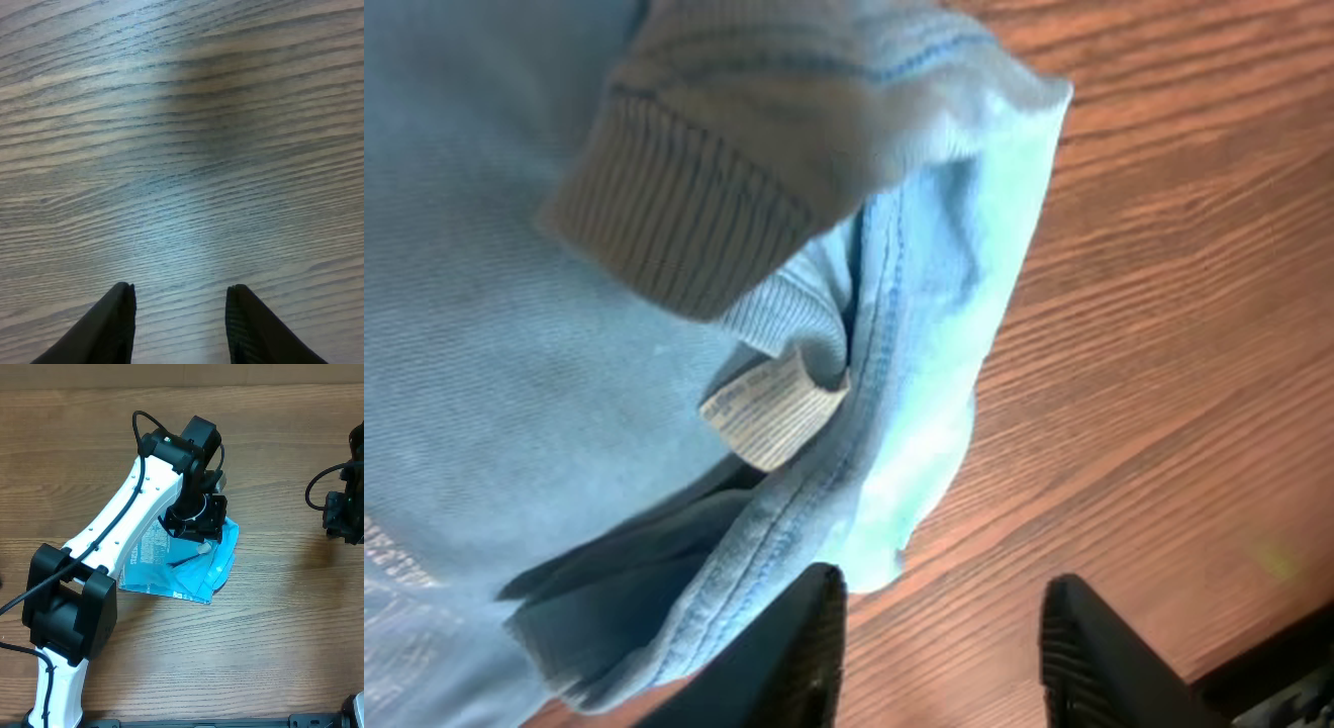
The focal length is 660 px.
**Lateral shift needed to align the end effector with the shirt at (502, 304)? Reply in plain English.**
About 97 mm to the left, I think.

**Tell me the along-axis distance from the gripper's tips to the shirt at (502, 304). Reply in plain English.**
Close to 63 mm.

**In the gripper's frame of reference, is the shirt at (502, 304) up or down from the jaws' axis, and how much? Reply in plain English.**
Looks like 21 mm up.

